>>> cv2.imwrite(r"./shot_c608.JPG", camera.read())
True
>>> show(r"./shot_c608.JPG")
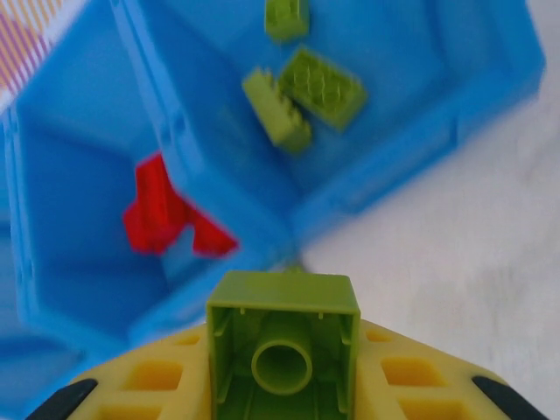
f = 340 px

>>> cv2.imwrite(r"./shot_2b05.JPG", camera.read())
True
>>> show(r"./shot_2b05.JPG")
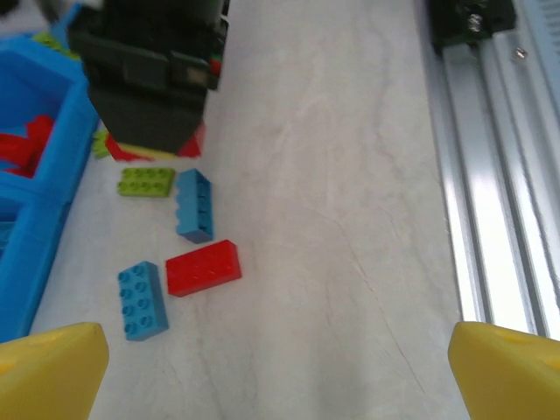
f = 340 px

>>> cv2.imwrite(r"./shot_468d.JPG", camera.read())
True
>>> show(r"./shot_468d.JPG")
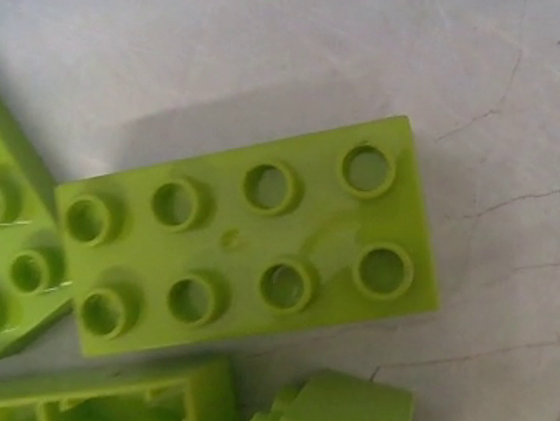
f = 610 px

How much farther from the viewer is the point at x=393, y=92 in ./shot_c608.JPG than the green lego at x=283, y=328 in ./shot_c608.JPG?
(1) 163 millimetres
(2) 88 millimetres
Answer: 1
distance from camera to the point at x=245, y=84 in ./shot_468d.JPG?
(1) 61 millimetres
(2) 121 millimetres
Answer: 2
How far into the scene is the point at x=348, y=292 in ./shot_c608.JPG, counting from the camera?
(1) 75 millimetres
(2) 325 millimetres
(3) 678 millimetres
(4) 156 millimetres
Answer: 1
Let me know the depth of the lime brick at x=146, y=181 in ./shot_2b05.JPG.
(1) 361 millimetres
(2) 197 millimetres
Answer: 1
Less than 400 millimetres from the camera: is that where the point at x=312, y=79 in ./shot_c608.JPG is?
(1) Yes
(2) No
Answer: 1
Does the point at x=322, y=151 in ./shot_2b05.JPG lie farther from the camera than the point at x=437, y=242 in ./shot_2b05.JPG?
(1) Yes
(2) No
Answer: 1
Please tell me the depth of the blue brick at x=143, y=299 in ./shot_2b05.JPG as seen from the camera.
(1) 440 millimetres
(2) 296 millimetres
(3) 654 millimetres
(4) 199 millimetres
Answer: 2
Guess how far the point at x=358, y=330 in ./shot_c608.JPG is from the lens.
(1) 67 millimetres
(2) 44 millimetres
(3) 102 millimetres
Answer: 1
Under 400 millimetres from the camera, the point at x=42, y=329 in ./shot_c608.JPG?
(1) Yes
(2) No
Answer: 1
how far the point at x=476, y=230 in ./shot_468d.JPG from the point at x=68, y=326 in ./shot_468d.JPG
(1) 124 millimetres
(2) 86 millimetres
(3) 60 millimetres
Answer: 2
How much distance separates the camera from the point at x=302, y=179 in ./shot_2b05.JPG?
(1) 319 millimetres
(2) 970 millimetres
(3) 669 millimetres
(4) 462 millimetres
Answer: 1
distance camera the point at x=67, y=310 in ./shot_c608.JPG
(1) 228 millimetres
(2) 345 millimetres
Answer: 1
